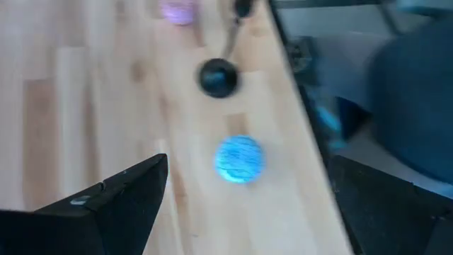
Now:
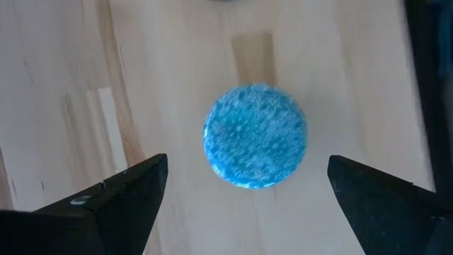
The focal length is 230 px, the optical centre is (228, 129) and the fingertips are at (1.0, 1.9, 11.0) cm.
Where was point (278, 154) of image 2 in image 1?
[252, 165]
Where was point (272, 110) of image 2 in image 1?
[247, 145]
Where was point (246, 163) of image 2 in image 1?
[239, 169]
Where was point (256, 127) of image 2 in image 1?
[242, 152]
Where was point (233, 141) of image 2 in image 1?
[232, 159]
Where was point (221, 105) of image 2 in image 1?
[224, 143]
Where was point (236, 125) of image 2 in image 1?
[232, 152]
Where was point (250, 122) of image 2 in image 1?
[239, 150]
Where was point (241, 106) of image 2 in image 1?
[233, 143]
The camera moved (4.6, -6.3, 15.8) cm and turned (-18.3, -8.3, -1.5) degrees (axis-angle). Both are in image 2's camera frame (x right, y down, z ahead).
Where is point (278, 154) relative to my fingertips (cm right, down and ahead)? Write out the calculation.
Same point in image 1: (252, 165)
Lens distortion: small
With the camera's turn undone = (252, 165) rotated by (18.3, 8.3, 1.5) degrees = (287, 92)
Parallax in y = 92 - 154 = -62 px
Pixels from centre = 92 - 129 = -37 px
Depth = (focal length * move down - pixels from centre * move ahead) / parallax = (230 * (-6.3) - (-37) * 15.8) / (-62) = (-1449 - (-584.6)) / (-62) = -864.4 / (-62) = 13.9 cm
Right of the camera = (x - centre x) * depth / focal length = (278 - 228) * 13.9 / 230 = 3.0 cm
Down from the camera = (y - centre y) * depth / focal length = (154 - 129) * 13.9 / 230 = 1.5 cm
Offset = (right, down, depth) - fingertips = (3.0, 1.5, 13.9) - (1.0, 1.9, 11.0) = (2.0, -0.4, 2.9) cm
Would closing now pinch that exact spot? no
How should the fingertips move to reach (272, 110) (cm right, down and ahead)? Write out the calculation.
Same point in image 1: (247, 145)
Lens distortion: small
With the camera's turn undone = (247, 145) rotated by (18.3, 8.3, 1.5) degrees = (283, 71)
Parallax in y = 71 - 110 = -39 px
Pixels from centre = 71 - 129 = -58 px
Depth = (focal length * move down - pixels from centre * move ahead) / parallax = (230 * (-6.3) - (-58) * 15.8) / (-39) = (-1449 - (-916.4)) / (-39) = -532.6 / (-39) = 13.7 cm
Right of the camera = (x - centre x) * depth / focal length = (272 - 228) * 13.7 / 230 = 2.6 cm
Down from the camera = (y - centre y) * depth / focal length = (110 - 129) * 13.7 / 230 = -1.1 cm
Offset = (right, down, depth) - fingertips = (2.6, -1.1, 13.7) - (1.0, 1.9, 11.0) = (1.6, -3.0, 2.7) cm
Would closing now pinch that exact spot? no
